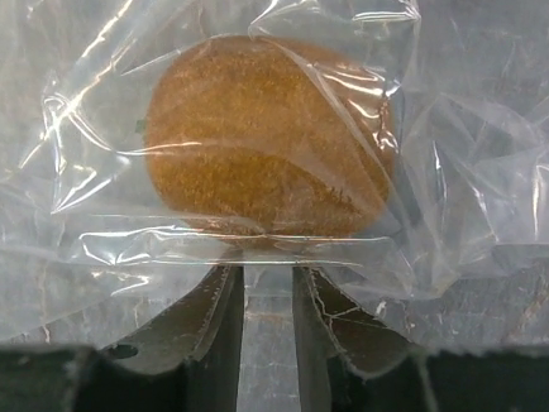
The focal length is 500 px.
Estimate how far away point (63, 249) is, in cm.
17.8
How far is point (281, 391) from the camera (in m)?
0.19
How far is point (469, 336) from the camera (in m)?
0.18
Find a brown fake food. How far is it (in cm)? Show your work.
Position in the image: (268, 139)
Endpoints: (146, 141), (394, 141)
Size in the image = 394 - 146 = 248 px
Real size ~ 8.0 cm
Depth = focal length * real size / size in the image = 500 * 8.0 / 248 = 16.1 cm
